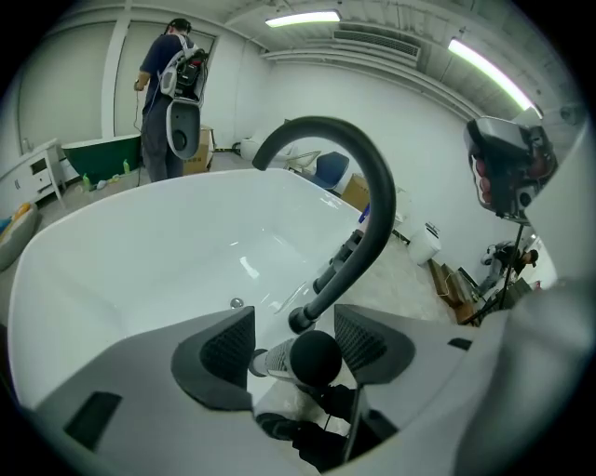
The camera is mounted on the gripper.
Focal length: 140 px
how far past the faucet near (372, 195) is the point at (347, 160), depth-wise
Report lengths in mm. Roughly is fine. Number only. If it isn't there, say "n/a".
1395
